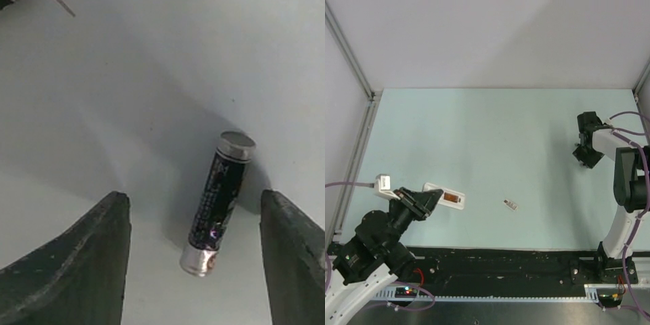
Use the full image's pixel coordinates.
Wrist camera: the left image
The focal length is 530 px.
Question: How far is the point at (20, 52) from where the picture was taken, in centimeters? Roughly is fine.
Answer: 14

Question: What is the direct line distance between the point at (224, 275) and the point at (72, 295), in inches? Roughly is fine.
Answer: 3

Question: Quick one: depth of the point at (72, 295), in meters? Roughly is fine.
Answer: 0.08

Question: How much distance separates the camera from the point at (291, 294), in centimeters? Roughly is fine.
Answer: 10

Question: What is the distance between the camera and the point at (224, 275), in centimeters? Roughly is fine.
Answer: 16

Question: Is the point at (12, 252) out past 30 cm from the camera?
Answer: no

